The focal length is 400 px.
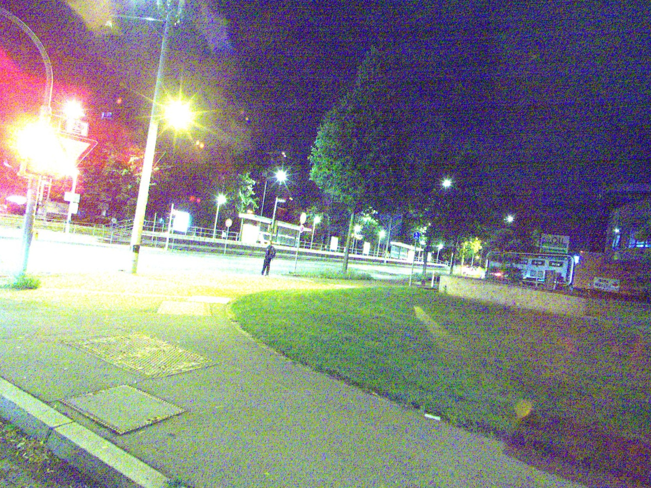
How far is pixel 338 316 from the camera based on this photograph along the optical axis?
22.8ft

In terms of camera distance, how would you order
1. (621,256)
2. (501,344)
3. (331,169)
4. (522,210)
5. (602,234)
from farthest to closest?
(522,210) → (602,234) → (621,256) → (331,169) → (501,344)

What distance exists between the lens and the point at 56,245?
20993mm

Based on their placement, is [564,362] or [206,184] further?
[206,184]

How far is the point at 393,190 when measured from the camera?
76.7 ft

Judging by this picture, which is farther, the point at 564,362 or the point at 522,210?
the point at 522,210

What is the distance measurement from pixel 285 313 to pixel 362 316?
59.7 inches

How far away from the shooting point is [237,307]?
8.33 metres

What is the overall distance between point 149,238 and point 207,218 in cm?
2120

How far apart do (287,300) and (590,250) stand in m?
60.5

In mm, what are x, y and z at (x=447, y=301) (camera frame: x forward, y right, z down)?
(7344, 2263, 1018)

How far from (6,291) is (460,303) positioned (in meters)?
8.79

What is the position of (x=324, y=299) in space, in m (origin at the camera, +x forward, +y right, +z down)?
(8.74, -0.01, 1.17)

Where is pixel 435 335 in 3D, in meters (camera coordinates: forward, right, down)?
(5.82, 1.62, 1.30)

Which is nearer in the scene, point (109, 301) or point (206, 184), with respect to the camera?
point (109, 301)

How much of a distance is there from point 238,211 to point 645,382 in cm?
5484

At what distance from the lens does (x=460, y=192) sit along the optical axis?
118 feet

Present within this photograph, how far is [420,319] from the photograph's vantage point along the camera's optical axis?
6.44 metres

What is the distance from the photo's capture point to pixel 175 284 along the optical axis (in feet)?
38.1

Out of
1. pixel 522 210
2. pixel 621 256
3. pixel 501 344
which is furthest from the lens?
pixel 522 210

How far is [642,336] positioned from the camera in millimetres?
6091

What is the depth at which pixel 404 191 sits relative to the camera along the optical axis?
24.3 metres

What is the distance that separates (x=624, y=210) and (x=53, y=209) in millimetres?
70666
